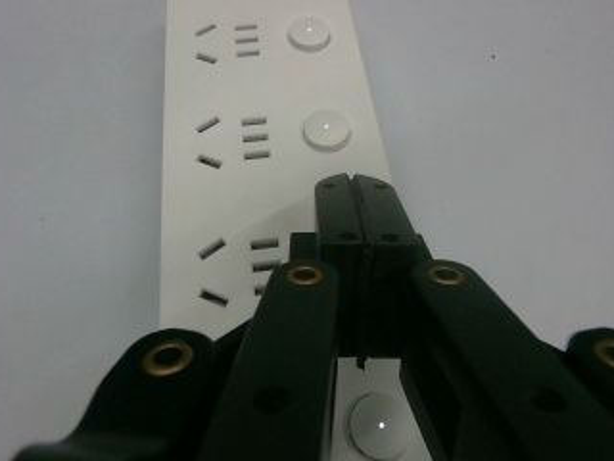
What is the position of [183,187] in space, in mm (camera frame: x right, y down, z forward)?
(-37, -13, 128)

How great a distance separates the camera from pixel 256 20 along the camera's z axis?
15.7cm

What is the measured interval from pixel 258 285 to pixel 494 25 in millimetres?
181

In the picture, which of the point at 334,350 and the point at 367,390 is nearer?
the point at 334,350

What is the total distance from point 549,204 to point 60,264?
0.602 ft

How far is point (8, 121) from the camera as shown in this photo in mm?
179

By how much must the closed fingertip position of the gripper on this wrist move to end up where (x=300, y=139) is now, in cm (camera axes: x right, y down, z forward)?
(-1.1, -2.5, 2.8)

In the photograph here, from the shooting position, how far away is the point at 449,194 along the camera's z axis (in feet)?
0.528

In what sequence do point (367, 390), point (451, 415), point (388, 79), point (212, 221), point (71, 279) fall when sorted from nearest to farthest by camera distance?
point (451, 415) < point (367, 390) < point (212, 221) < point (71, 279) < point (388, 79)

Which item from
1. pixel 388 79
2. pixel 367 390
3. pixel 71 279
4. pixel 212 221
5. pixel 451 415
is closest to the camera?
pixel 451 415

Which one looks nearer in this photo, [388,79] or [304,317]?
[304,317]

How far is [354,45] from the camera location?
0.501 feet

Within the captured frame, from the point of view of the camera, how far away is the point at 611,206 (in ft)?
0.516

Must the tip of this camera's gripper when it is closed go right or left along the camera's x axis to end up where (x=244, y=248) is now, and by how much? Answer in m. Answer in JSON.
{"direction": "left", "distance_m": 0.026}

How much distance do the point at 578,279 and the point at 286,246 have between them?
0.353 feet

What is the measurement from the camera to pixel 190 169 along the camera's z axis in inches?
5.15

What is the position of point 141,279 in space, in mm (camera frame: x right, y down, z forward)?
(-58, 17, 147)

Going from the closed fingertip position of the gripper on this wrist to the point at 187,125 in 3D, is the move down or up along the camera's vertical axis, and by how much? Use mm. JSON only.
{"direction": "up", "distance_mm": 30}

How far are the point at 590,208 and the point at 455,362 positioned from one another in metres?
0.134

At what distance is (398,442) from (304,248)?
0.047 meters

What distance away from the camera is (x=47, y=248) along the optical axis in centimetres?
15.3

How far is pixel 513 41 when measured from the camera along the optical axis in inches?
7.75

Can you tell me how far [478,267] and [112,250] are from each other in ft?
0.433

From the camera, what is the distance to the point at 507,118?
177mm

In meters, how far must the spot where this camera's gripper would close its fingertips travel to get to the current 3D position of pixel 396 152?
0.074

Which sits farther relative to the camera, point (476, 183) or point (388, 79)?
point (388, 79)

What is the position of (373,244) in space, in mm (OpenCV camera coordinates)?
(13, 3, 81)
